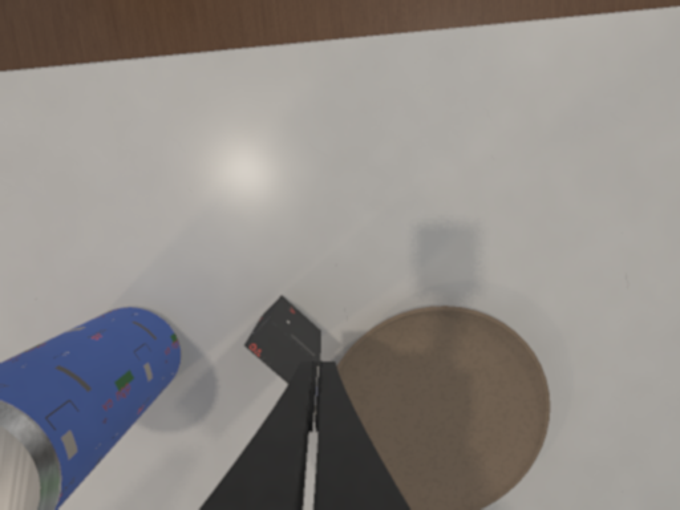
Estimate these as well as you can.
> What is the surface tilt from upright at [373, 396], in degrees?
90 degrees
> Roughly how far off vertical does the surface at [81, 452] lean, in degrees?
0 degrees
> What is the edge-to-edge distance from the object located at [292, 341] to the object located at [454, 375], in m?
0.02 m
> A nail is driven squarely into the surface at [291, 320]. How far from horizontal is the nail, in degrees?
0 degrees
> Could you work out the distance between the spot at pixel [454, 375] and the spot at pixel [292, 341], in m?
0.13 m
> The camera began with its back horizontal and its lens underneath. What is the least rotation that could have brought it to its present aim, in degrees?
8 degrees
